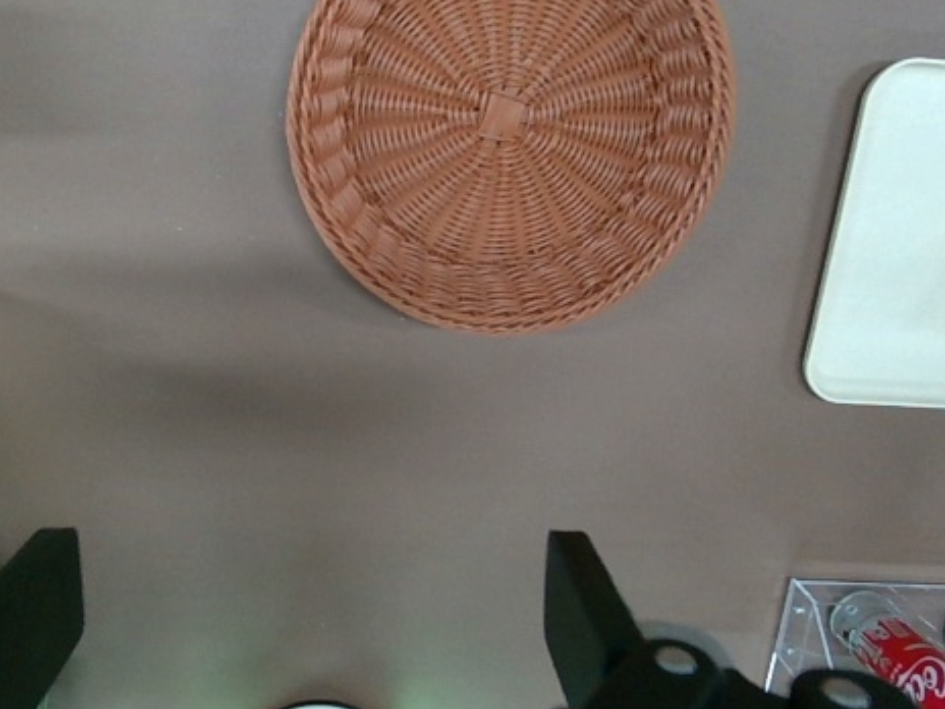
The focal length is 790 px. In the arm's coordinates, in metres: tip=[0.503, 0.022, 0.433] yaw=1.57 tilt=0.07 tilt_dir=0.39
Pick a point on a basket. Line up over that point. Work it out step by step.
Basket: pixel (510, 104)
Where the gripper would land: (342, 240)
Error right in the image ≈ 0.120 m
Error up in the image ≈ 0.088 m
Image right, in the arm's axes = (cos(yaw), sin(yaw)) = (cos(1.57), sin(1.57)) = (0.001, 1.000)
Image up, in the arm's axes = (-sin(yaw), cos(yaw)) = (-1.000, 0.001)
Move = error right × image right + error up × image up = 0.120 × (0.001, 1.000) + 0.088 × (-1.000, 0.001) = (-0.088, 0.120) m
Target = tip + move = (0.503, 0.022) + (-0.088, 0.120) = (0.415, 0.142) m
Distance to move = √((-0.088)² + 0.120²) = 0.149 m
Already lined up (within 0.02 m)? 0.149 ≥ 0.02, so no
